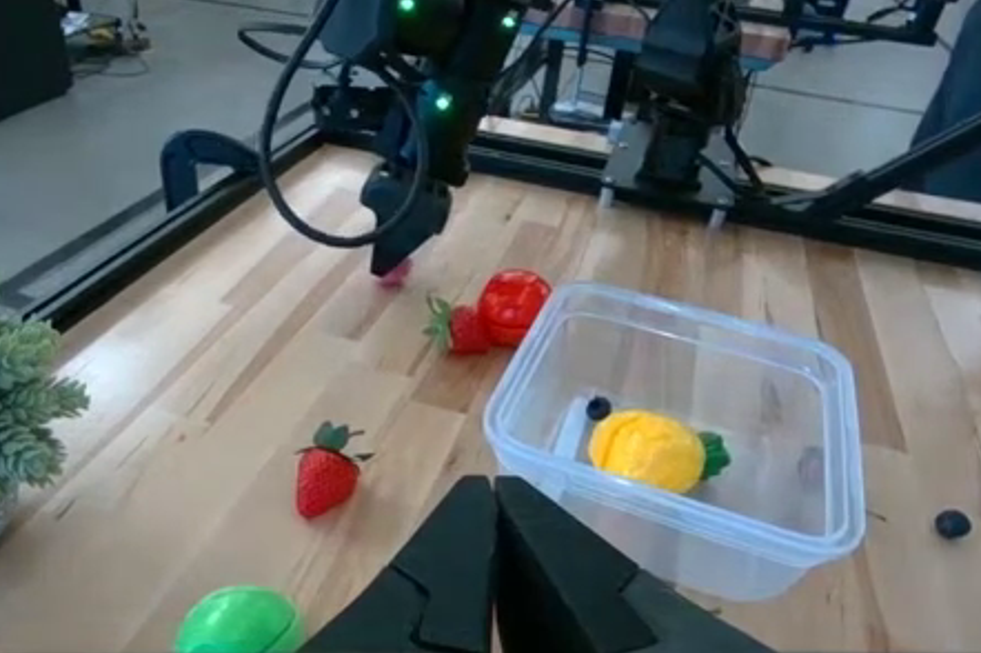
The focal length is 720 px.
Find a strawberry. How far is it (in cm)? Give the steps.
Location: (327, 480)
Edges: (304, 517), (348, 429)
Apparent span = √((348 - 304)² + (517 - 429)²) = 98 px
Physical span ≈ 5.3 cm
Depth = focal length · physical span / apparent span = 720 · 5.3 / 98 = 38.9 cm
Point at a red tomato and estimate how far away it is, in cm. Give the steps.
Location: (513, 296)
Edges: (490, 335), (529, 271)
Apparent span = √((529 - 490)² + (335 - 271)²) = 75 px
Physical span ≈ 5.2 cm
Depth = focal length · physical span / apparent span = 720 · 5.2 / 75 = 49.9 cm
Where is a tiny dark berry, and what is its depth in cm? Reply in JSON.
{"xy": [953, 525], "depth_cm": 38.4}
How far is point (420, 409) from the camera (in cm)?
44.5
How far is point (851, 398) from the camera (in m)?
0.361
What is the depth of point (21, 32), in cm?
315.1
